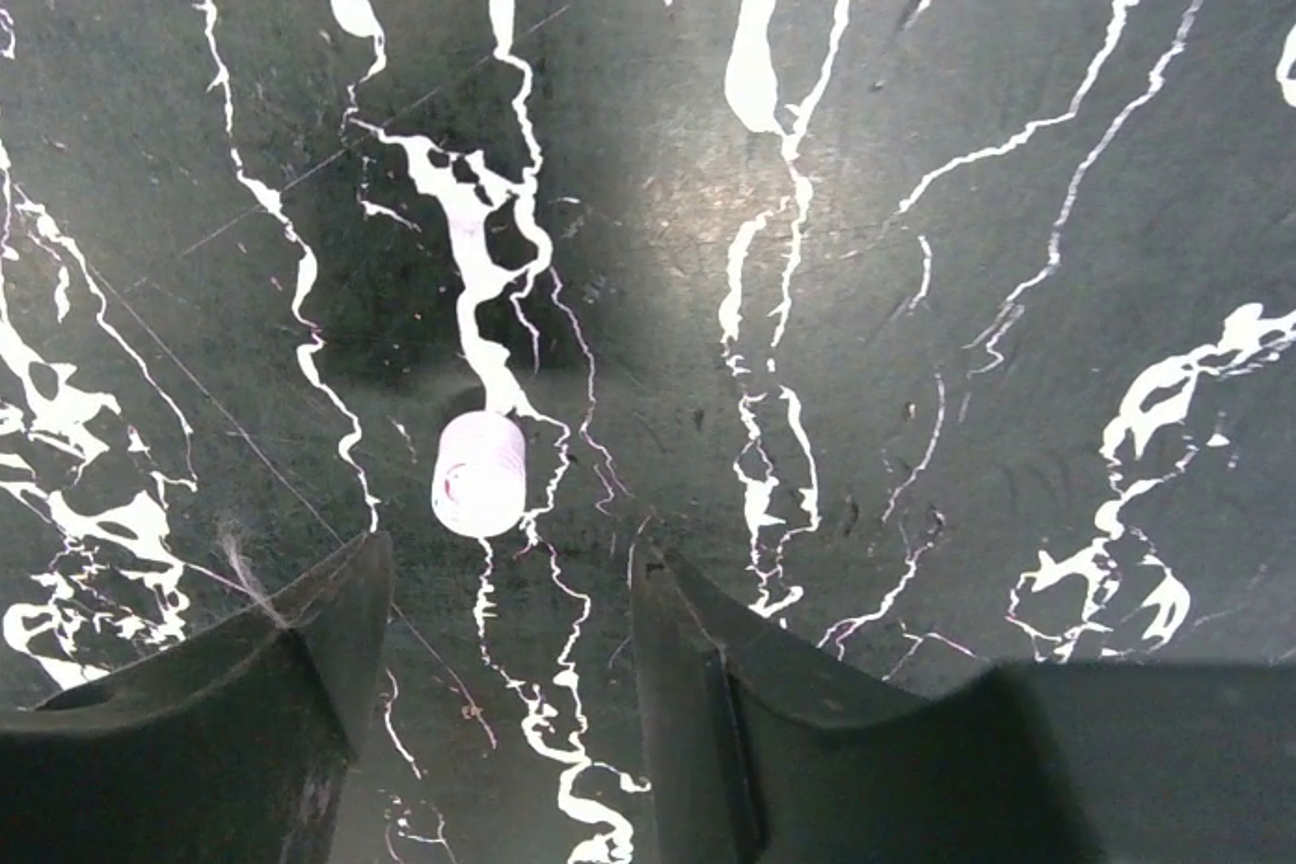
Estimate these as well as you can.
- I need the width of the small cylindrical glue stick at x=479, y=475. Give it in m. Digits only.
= 0.02
